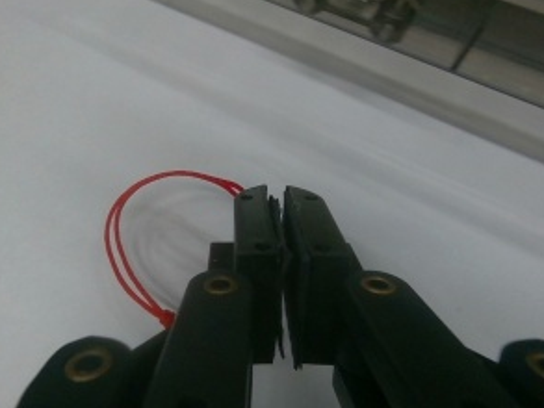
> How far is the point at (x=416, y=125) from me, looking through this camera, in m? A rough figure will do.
0.17m
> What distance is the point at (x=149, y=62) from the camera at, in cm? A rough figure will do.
17cm
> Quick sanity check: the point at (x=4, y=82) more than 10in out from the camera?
Nope
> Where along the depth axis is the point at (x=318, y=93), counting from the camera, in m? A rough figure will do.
0.17m
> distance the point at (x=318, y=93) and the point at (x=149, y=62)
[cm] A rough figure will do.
7cm
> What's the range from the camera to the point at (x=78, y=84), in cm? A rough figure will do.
16cm
